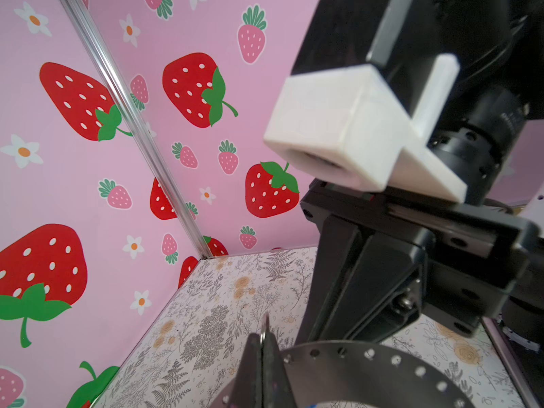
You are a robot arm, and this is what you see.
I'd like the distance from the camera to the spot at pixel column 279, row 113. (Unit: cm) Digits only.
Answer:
7.0
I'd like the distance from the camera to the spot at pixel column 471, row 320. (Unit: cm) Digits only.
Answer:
11.1
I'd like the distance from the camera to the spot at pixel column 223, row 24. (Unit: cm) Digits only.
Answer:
52.6
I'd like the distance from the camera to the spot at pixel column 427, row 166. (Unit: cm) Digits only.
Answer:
8.1
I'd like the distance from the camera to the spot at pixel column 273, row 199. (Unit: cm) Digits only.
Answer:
69.1
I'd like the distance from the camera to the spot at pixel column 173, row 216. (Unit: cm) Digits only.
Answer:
78.1
